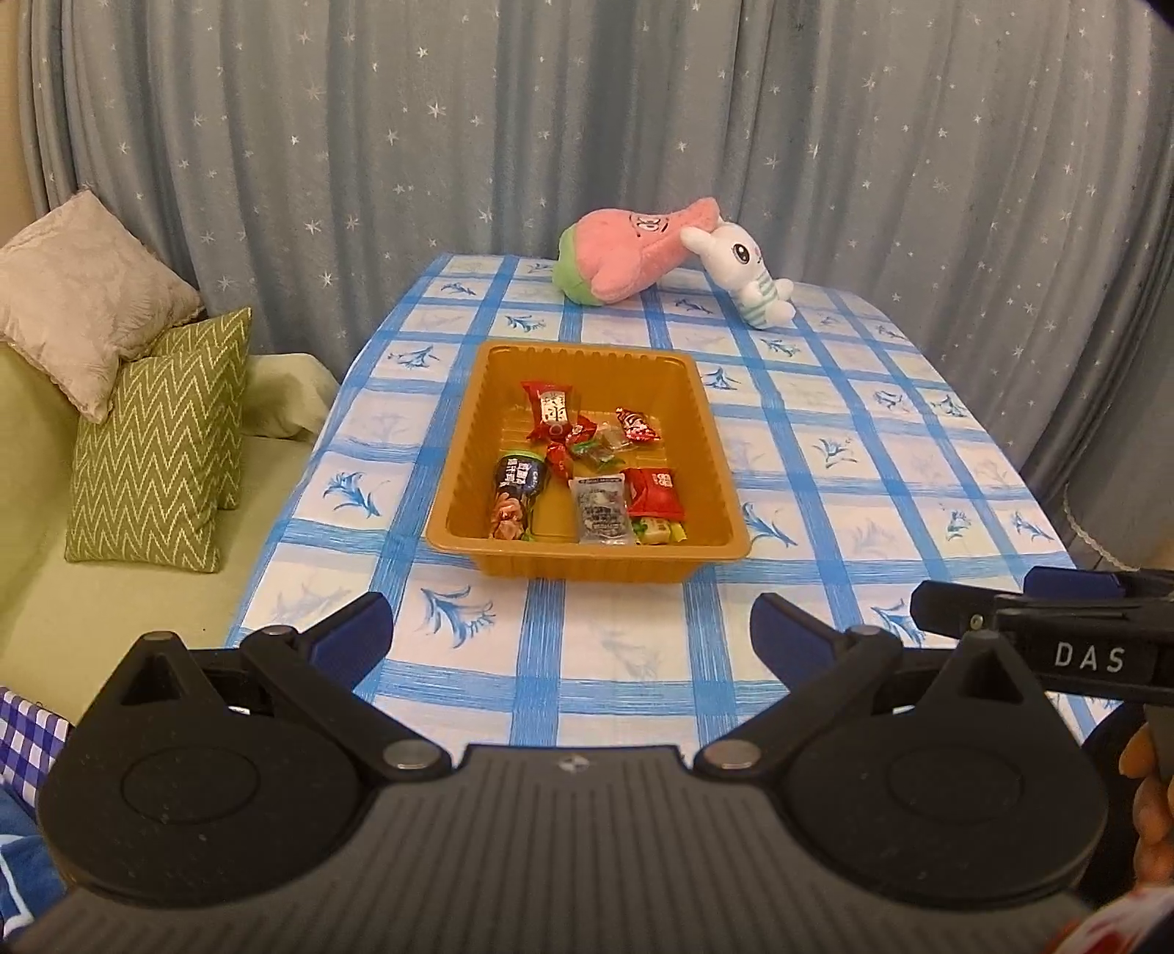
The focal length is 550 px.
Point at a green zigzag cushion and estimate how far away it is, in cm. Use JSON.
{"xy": [144, 485], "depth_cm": 70.1}
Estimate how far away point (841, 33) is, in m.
0.654
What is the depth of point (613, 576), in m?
0.388
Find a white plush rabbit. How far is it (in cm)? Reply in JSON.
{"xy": [731, 256], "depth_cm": 67.2}
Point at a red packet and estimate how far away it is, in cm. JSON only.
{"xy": [650, 485], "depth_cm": 45.1}
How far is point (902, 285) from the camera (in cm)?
94.9
